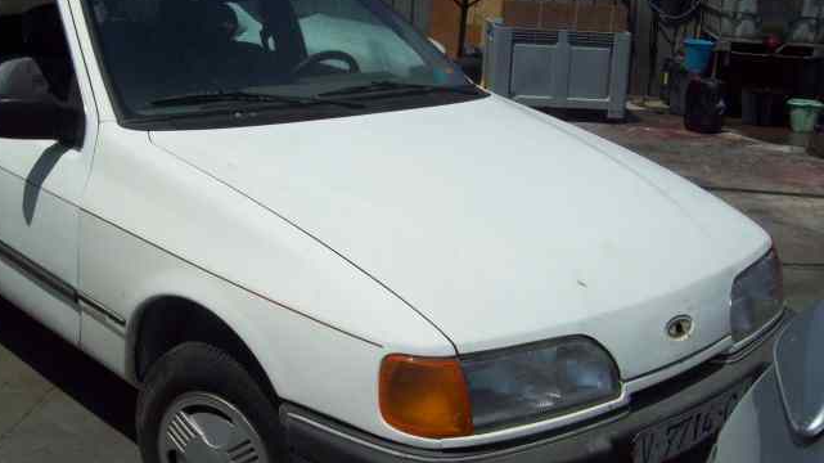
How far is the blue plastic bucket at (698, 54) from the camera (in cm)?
1014.1
